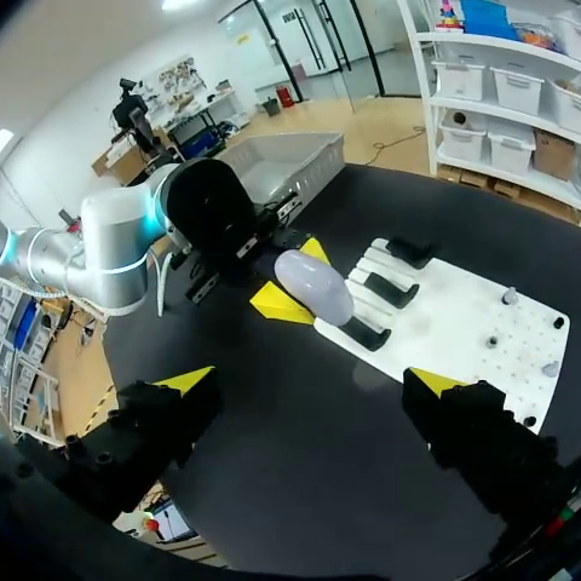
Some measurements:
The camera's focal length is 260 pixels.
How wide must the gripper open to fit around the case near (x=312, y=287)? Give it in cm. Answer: 2.7 cm
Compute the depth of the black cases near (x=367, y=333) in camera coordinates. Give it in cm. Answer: 26.2 cm
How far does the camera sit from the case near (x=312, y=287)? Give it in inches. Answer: 5.5 in
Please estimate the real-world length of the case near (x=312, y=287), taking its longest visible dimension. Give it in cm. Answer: 5.8 cm
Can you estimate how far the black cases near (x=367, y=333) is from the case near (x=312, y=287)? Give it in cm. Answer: 14.3 cm
